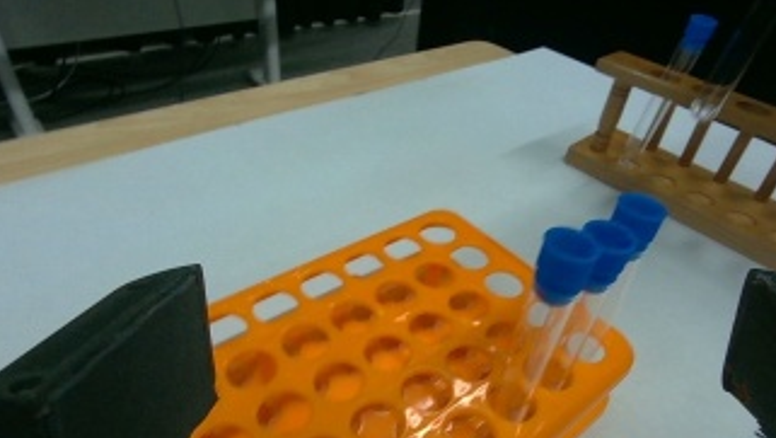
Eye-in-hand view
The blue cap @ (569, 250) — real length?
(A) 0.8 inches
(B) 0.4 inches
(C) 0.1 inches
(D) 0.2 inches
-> (A)
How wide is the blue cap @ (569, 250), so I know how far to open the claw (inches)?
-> 0.5 inches
